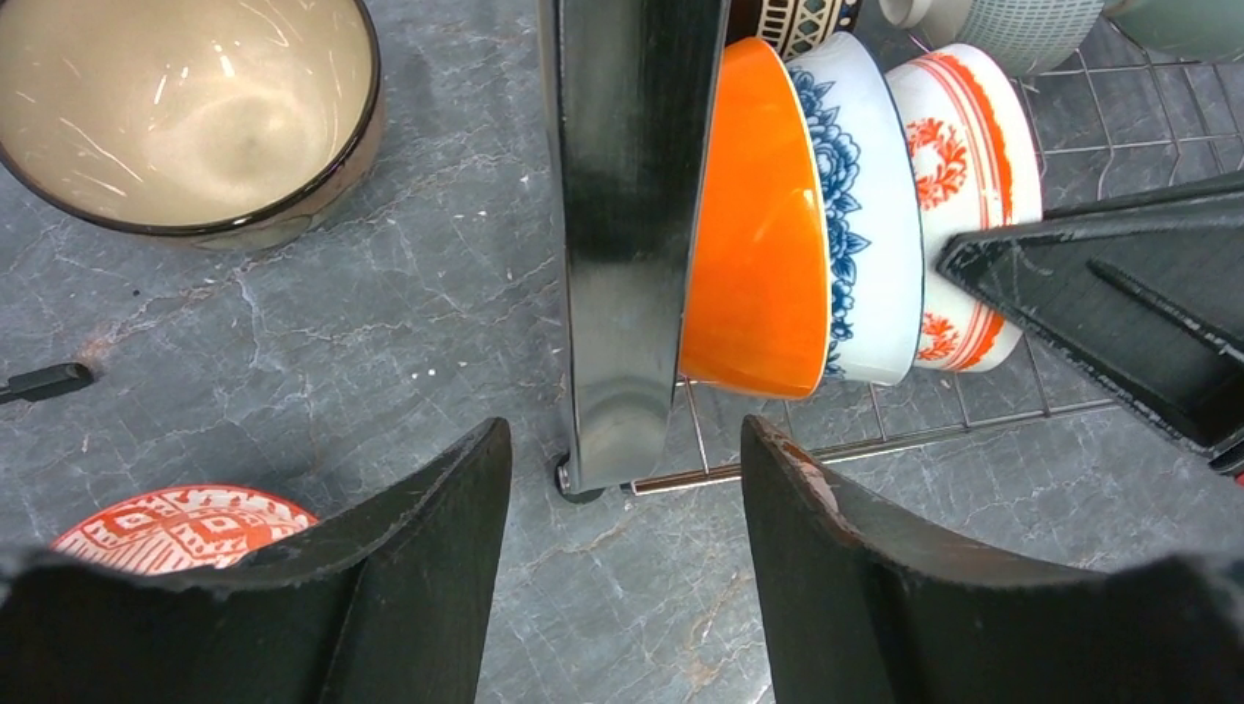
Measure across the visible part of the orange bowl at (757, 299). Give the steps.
Physical span ≈ 8.8 cm
Opposite edges: (748, 392), (789, 79)
Apparent span = √((789 - 748)² + (392 - 79)²) = 316 px
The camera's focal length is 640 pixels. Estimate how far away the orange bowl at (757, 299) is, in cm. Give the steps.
Depth = focal length · physical span / apparent span = 640 · 8.8 / 316 = 17.8 cm
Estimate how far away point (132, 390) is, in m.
0.26
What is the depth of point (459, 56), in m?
0.31
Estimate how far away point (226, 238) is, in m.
0.22
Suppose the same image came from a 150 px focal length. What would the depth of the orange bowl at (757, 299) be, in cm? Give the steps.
Depth = focal length · physical span / apparent span = 150 · 8.8 / 316 = 4.2 cm
